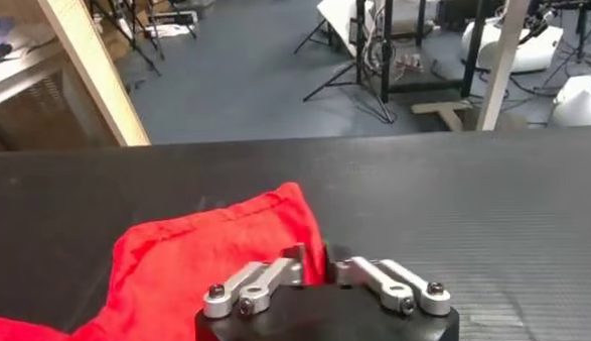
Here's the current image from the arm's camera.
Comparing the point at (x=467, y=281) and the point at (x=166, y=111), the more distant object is the point at (x=166, y=111).
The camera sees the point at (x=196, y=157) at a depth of 29.5 cm.
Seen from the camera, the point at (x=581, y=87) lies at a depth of 135.2 cm.
